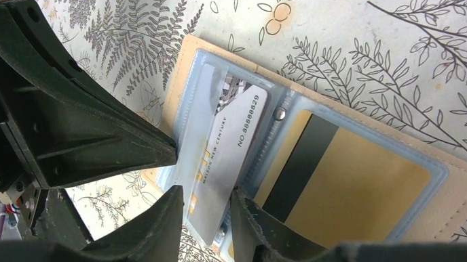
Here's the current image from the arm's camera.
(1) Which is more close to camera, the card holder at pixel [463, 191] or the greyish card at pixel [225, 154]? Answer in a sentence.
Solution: Between the card holder at pixel [463, 191] and the greyish card at pixel [225, 154], the one that comes first in depth is the card holder.
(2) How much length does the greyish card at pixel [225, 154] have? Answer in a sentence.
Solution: Lengthwise, the greyish card at pixel [225, 154] comes in at around 9.0 cm.
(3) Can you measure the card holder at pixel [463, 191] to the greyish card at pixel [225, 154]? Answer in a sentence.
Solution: The card holder at pixel [463, 191] and the greyish card at pixel [225, 154] are 10.0 cm apart.
